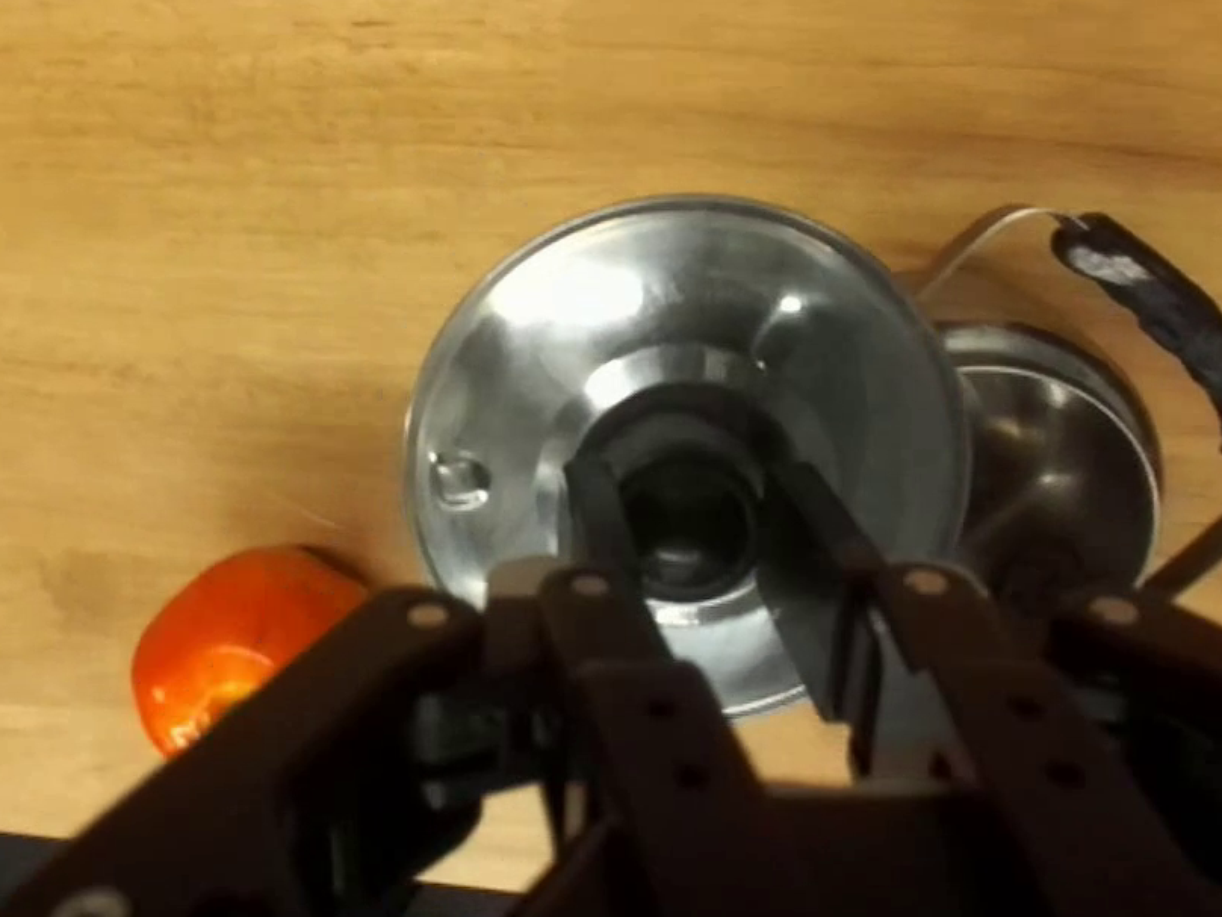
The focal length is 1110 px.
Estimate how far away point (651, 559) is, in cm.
17.8
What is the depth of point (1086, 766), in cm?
9.0
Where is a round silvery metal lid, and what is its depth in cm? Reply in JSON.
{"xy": [681, 289], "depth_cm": 18.1}
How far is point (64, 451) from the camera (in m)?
0.401
